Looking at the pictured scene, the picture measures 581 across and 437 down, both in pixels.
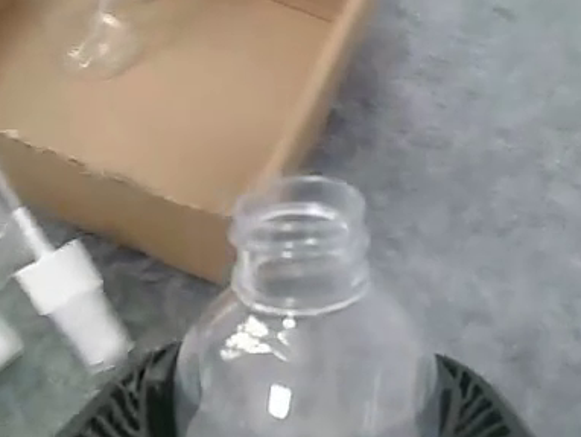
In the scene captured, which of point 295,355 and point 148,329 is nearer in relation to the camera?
point 295,355

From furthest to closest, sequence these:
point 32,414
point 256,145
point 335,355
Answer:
point 256,145
point 32,414
point 335,355

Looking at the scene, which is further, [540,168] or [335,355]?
[540,168]

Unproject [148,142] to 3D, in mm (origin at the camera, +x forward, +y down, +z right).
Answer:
(294, -32, -60)

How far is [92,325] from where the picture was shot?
228mm

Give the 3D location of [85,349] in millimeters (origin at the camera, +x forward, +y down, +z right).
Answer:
(227, 43, -67)

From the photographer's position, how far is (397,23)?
358 mm

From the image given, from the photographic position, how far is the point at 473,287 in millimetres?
276

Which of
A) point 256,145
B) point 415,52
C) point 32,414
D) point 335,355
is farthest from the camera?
point 415,52

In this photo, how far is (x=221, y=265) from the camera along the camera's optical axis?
245 mm

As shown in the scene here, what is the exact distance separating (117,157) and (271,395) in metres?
0.205

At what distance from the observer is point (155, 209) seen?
0.738 feet

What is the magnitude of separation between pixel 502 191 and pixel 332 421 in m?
0.229

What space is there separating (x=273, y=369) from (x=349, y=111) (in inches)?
9.14

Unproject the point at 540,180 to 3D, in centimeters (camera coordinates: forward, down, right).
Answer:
(31.1, -1.7, 11.4)

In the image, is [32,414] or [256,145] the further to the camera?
[256,145]

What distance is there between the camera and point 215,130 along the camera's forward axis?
30.2 cm

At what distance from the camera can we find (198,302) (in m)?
0.257

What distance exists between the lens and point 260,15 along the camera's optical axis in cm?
34.2

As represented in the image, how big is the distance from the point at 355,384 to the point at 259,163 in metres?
0.203

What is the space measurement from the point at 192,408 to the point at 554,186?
0.247 m

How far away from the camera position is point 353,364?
9.8 cm

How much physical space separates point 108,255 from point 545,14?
268mm
